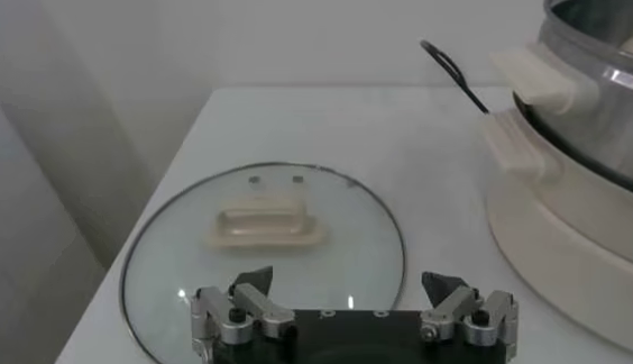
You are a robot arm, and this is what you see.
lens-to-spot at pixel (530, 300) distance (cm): 32.7
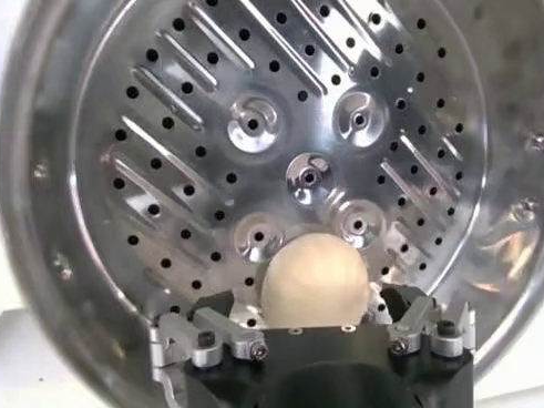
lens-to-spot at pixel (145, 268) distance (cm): 23.5
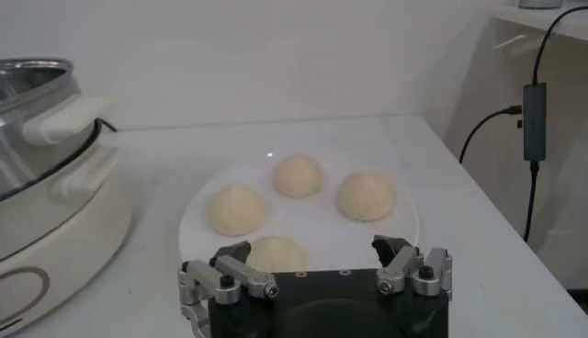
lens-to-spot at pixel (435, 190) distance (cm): 46.8
